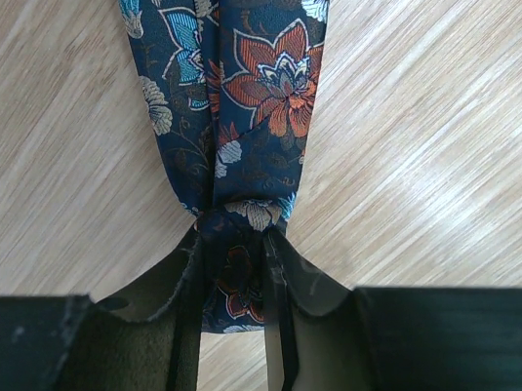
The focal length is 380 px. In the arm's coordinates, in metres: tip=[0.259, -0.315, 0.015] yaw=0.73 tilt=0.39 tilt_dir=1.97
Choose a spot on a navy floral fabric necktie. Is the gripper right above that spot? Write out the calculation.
Navy floral fabric necktie: pixel (224, 15)
Spot straight below the gripper: (235, 220)
Gap right in the image ≈ -0.004 m
Gap up in the image ≈ 0.076 m
Image right, in the arm's axes = (cos(yaw), sin(yaw)) = (cos(0.73), sin(0.73)) = (0.745, 0.667)
Image up, in the arm's axes = (-sin(yaw), cos(yaw)) = (-0.667, 0.745)
Move = gap right × image right + gap up × image up = -0.004 × (0.745, 0.667) + 0.076 × (-0.667, 0.745) = (-0.054, 0.054) m
New position = tip + move = (0.259, -0.315) + (-0.054, 0.054) = (0.205, -0.261) m
Distance to move = √((-0.054)² + 0.054²) = 0.076 m
Lined up (within 0.02 m)? 0.076 ≥ 0.02, so no
